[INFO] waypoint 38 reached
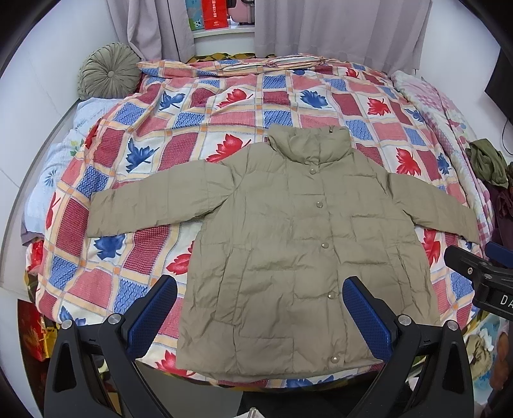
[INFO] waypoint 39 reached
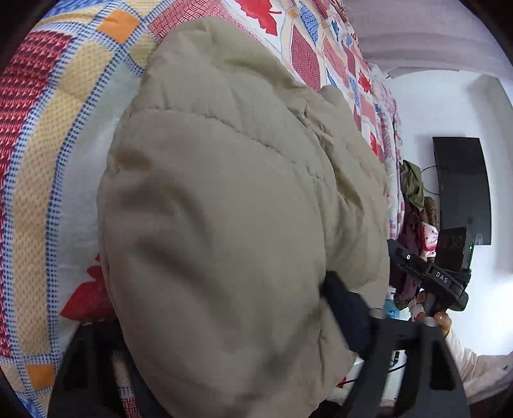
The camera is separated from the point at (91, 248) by 61 mm.
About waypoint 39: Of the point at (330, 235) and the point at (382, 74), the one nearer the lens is the point at (330, 235).
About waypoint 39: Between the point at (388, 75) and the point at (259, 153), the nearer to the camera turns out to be the point at (259, 153).
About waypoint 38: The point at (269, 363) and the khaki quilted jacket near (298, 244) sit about 238 mm from each other.
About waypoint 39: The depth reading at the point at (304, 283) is 82 mm.
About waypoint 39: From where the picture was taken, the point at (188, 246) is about 48 mm away.
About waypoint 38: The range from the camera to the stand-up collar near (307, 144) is 503 mm.
